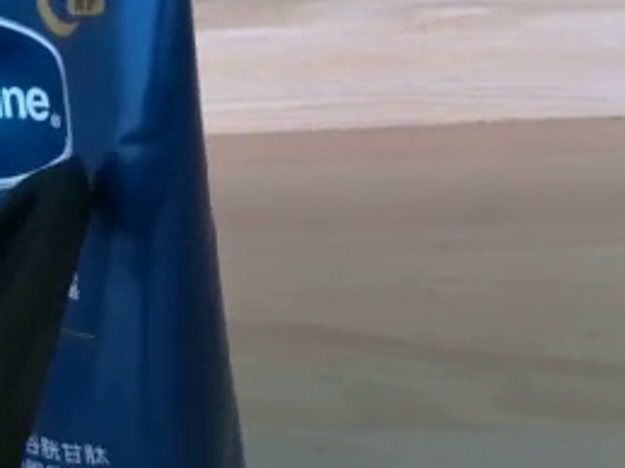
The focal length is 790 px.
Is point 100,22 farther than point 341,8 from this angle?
No

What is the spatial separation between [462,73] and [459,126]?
33mm

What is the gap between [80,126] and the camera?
0.384 ft

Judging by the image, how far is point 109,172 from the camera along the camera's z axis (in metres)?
0.119

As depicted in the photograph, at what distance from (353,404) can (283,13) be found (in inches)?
10.08

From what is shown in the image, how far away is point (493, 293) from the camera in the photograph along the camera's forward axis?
1.047 ft

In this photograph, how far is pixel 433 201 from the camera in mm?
393

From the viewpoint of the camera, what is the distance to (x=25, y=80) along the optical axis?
117 millimetres

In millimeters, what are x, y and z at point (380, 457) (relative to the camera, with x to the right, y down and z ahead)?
(22, 71, 253)

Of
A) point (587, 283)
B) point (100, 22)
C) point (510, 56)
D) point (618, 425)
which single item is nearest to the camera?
point (100, 22)

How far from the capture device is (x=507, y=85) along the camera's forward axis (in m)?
0.452

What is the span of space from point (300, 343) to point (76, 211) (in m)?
0.202

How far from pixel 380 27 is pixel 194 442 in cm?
34.9

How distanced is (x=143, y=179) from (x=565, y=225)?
0.277 meters

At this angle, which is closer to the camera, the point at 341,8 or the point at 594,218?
the point at 594,218

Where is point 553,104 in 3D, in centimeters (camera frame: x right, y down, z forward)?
(14.1, -7.5, 45.4)

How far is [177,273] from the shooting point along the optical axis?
12.5 cm

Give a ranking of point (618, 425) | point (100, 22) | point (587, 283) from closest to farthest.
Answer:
point (100, 22)
point (618, 425)
point (587, 283)

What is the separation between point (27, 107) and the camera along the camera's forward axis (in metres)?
0.118

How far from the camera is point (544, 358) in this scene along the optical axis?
283 mm

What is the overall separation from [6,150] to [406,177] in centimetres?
31.4

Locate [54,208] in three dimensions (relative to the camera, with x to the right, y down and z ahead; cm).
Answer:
(-3.3, -0.3, 10.4)

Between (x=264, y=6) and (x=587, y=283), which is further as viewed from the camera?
(x=264, y=6)
